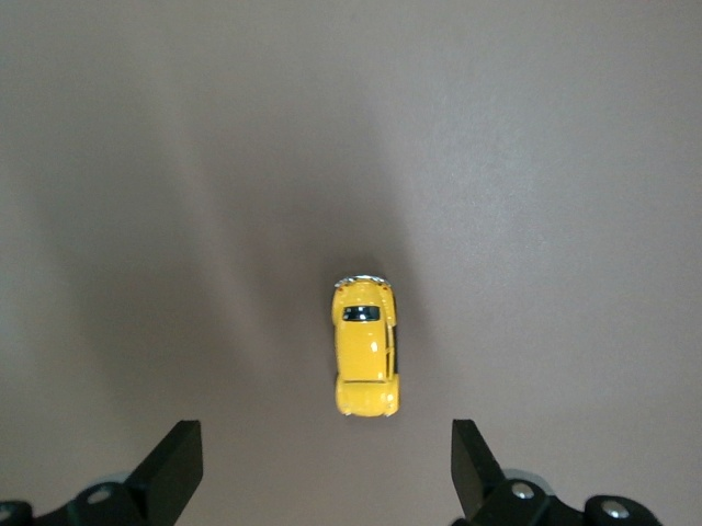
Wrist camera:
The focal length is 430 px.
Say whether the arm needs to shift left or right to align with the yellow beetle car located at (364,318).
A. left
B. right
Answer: B
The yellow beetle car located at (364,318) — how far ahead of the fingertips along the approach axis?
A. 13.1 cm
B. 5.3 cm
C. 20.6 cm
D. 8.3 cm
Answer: A
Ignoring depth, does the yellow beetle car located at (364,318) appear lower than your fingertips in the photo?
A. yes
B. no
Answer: B
